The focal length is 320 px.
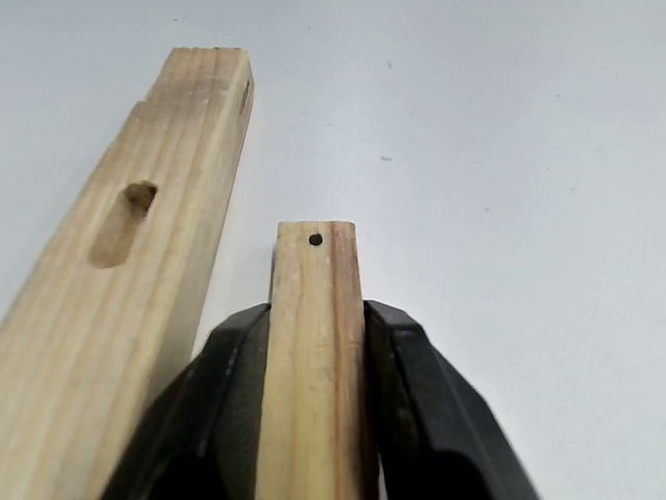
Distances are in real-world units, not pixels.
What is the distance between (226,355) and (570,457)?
9.8 cm

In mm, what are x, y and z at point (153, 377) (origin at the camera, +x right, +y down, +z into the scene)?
(-43, 25, 76)

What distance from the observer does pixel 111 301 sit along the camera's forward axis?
8.5cm

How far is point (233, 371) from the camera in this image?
6.8 centimetres

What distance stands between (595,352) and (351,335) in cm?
8.1

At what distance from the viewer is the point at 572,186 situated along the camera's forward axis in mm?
133

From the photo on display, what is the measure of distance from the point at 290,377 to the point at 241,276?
0.044 meters

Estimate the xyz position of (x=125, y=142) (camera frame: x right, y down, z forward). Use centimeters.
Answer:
(-7.6, -4.9, 11.7)

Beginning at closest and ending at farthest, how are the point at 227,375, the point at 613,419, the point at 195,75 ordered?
the point at 227,375 → the point at 613,419 → the point at 195,75

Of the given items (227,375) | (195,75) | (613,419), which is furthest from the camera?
(195,75)

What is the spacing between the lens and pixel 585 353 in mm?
102

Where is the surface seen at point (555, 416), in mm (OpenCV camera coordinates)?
(66, 42, 92)

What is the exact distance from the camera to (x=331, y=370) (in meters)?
0.086

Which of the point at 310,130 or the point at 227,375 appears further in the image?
the point at 310,130

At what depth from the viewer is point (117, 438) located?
68mm

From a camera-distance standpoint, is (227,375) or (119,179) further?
(119,179)

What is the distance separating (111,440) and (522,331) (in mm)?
118

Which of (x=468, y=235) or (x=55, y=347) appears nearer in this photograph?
(x=55, y=347)

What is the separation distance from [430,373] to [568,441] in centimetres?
6.0

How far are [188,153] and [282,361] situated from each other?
81mm

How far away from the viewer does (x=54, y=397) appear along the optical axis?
0.237 feet

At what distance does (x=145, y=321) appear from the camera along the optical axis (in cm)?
8.2

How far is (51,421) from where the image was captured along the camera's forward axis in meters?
0.070
